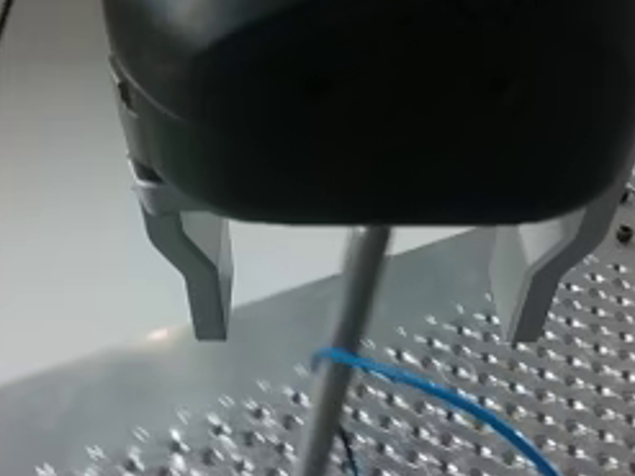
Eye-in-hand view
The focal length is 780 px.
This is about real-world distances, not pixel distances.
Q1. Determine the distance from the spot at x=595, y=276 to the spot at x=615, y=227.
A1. About 2.2 inches apart.

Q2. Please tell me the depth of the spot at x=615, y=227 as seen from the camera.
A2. Estimated at 19.3 inches.

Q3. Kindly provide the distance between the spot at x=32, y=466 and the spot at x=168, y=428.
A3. ~2.2 inches

